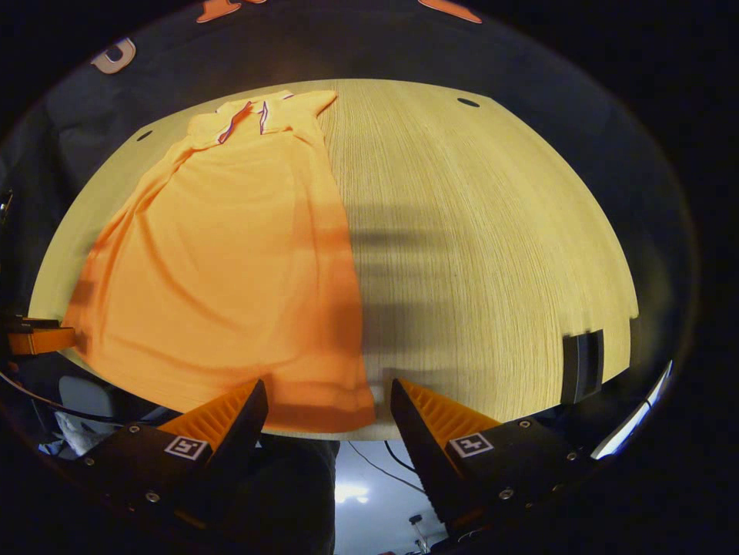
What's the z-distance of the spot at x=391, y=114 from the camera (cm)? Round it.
32
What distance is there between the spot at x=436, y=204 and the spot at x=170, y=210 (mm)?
279
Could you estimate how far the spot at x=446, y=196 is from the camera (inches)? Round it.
9
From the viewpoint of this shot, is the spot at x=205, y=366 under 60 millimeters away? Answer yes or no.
no
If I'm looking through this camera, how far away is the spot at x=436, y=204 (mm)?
222
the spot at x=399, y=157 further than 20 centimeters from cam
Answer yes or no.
yes
